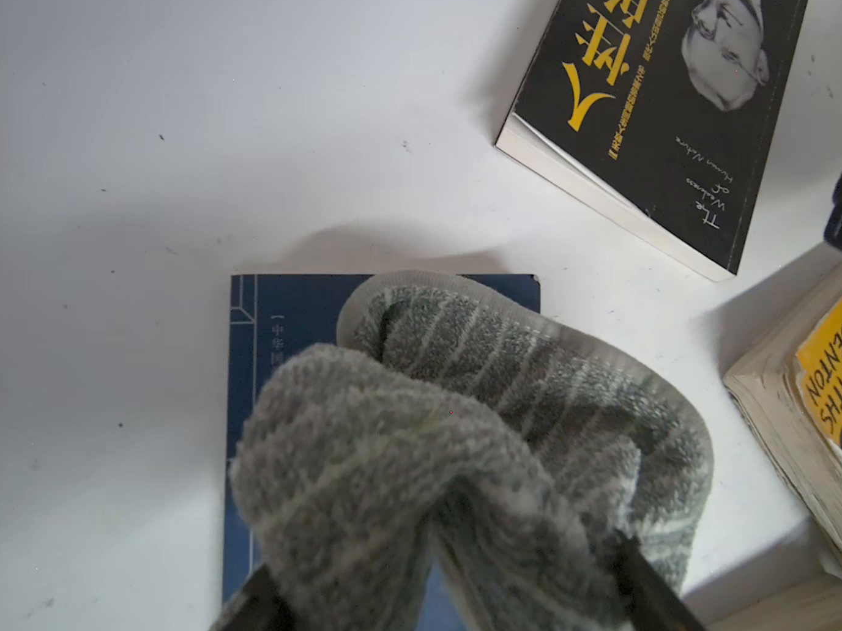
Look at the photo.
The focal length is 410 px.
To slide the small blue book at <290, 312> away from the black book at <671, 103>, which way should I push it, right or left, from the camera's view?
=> Left
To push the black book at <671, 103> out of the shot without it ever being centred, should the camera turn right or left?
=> Left
